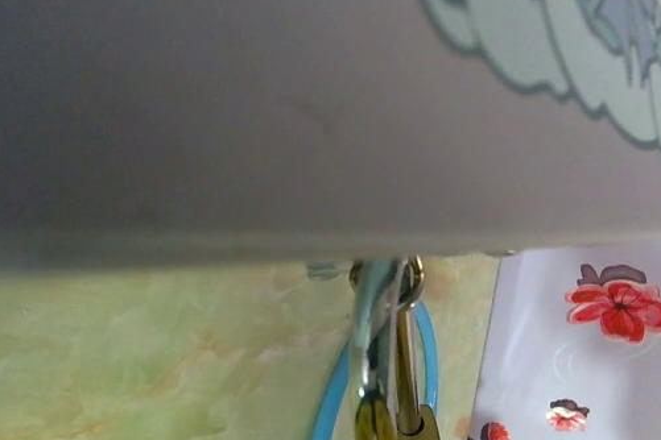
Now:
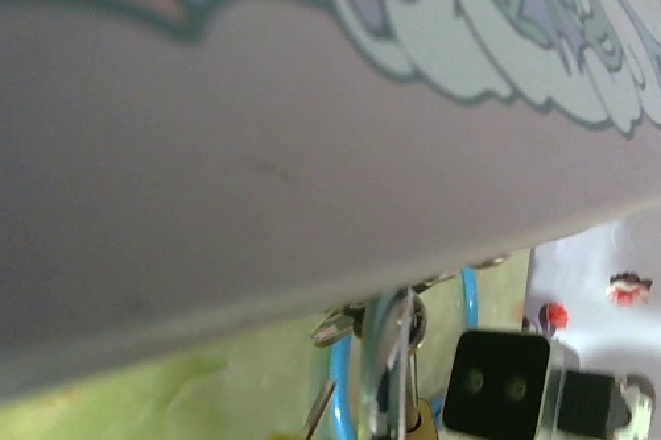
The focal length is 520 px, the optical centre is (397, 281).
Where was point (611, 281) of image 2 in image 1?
[551, 406]
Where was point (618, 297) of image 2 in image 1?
[557, 421]
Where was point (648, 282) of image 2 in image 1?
[585, 410]
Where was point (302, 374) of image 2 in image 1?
out of view
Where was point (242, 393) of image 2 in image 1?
out of view
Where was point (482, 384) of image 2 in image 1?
out of view
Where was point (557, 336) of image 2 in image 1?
out of view
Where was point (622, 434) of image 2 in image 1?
out of view
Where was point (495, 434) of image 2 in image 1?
out of view
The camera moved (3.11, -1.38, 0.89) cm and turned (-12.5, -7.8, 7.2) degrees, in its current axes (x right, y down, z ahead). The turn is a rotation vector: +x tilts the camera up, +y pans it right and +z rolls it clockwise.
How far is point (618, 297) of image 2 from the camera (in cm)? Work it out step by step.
Same point in image 1: (557, 421)
Lens distortion: small
With the camera's turn undone = (557, 421) rotated by (12.5, 7.8, -7.2) degrees = (642, 283)
Disparity in x = 642 − 618 = 24 px
Pixels from centre = 642 − 397 = 245 px
Depth = (focal length × move right − pixels from centre × move ahead) / disparity = (520 × 3.11 − 245 × 0.89) / 24 = (1617.2 − 218.05) / 24 = 1399.15 / 24 = 58.3 cm
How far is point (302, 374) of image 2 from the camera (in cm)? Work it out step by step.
Same point in image 1: out of view, so can't triangulate
Depth ≈ 22.3 cm
